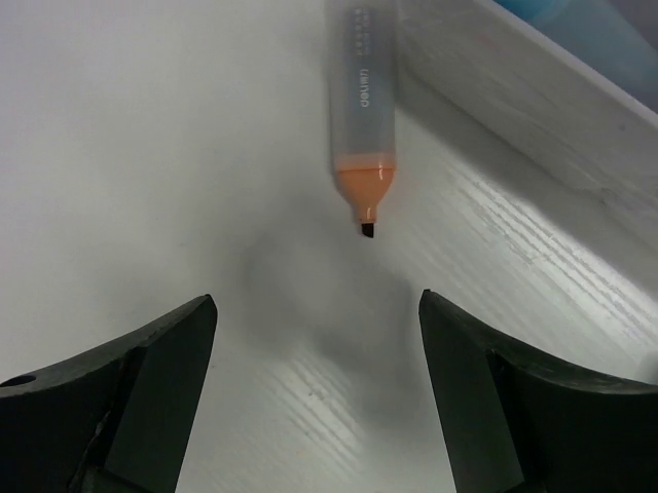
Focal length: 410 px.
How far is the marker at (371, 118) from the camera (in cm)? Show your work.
True size ≈ 2.4 cm
Edge pixels: (332, 118), (393, 118)
Size in pixels = 393 − 332 = 61 px
Distance from the camera = focal length × true size / size in pixels = 410 × 2.4 / 61 = 16.1 cm
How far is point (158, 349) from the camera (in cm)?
10.0
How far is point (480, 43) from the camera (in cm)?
9.9
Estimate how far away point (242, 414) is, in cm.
17.6
